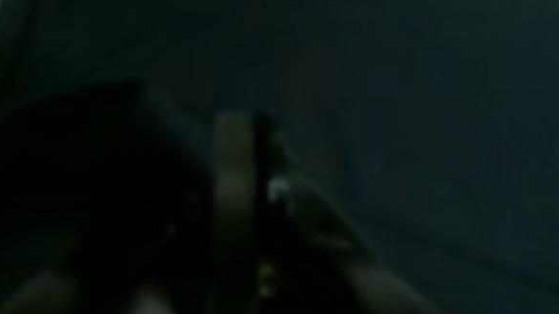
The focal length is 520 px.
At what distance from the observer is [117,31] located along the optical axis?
0.19 metres

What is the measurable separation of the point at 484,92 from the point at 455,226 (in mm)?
91

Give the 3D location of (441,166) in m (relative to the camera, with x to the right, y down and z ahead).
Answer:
(0.074, 0.004, 0.253)

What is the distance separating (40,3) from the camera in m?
0.17

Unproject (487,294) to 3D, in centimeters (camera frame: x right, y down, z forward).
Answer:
(9.5, 6.4, 25.5)

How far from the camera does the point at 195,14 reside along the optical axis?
20.9 cm

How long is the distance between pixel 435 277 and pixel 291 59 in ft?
0.38

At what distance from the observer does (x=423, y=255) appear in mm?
237

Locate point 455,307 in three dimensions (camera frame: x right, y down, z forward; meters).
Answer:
(0.078, 0.067, 0.245)

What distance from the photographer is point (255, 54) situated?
223 millimetres

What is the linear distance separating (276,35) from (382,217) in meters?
0.09

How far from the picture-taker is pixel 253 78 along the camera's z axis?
0.725 feet

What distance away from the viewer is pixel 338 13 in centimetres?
25.2

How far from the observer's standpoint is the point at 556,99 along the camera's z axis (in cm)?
33.7

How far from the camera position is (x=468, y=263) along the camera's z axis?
0.25 metres
